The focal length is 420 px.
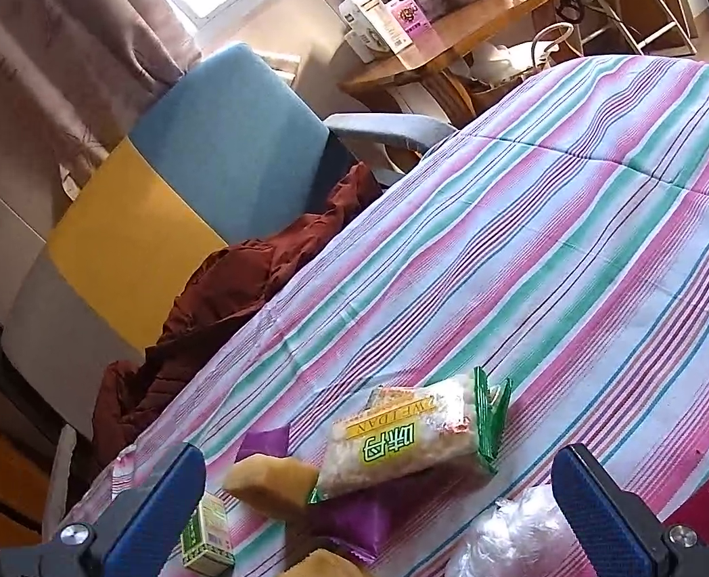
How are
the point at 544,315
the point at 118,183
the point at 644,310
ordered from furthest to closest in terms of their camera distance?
the point at 118,183, the point at 544,315, the point at 644,310

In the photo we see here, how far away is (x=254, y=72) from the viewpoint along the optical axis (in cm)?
93.0

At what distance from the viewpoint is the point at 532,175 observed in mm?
362

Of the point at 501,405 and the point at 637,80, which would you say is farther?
the point at 637,80

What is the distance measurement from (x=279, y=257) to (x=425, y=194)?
259 mm

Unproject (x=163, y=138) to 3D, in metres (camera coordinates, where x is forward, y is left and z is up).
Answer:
(0.914, 0.477, 0.379)

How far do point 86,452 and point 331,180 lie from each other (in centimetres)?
110.4

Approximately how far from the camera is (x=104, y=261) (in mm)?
935

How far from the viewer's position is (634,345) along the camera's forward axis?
19.7 cm

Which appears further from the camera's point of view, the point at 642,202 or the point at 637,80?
the point at 637,80

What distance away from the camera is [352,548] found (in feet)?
0.651

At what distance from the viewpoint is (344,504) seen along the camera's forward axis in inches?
8.45

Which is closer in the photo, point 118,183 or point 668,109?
point 668,109

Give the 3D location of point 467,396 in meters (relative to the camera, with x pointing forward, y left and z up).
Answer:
(0.209, -0.060, -0.057)

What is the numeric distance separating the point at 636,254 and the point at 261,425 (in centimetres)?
34.3

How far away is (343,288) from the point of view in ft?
1.418

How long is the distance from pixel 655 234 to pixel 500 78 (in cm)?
81.5

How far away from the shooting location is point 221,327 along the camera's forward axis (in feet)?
1.899

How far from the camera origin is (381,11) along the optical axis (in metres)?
0.994

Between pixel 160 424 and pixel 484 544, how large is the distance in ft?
1.573

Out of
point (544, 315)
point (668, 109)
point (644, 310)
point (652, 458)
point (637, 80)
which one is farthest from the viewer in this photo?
point (637, 80)

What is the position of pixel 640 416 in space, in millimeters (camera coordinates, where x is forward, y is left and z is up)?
(168, -145, -63)

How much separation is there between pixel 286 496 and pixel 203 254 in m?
0.859
